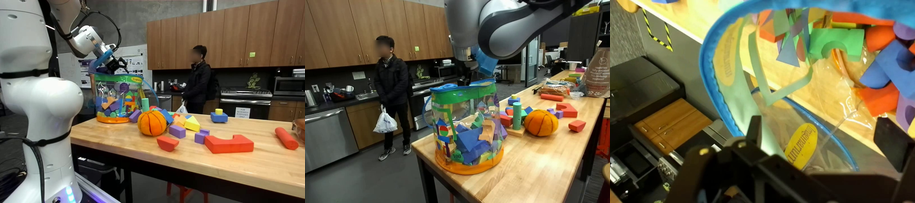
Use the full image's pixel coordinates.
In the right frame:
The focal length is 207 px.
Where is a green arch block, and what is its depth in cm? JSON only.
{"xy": [836, 42], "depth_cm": 30.2}
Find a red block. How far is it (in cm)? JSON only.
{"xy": [879, 98], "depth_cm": 32.9}
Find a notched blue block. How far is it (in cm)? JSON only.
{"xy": [908, 70], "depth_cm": 25.9}
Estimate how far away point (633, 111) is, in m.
2.329
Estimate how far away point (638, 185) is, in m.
2.103
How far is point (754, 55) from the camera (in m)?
0.244
